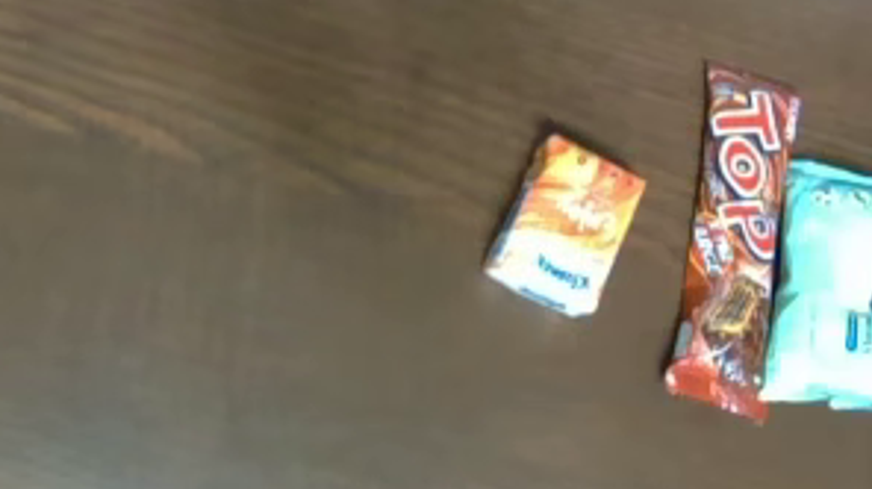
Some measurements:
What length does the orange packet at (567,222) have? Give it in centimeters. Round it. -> 8cm
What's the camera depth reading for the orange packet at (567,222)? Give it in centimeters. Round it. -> 46cm
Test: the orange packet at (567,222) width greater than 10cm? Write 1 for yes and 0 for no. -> 0
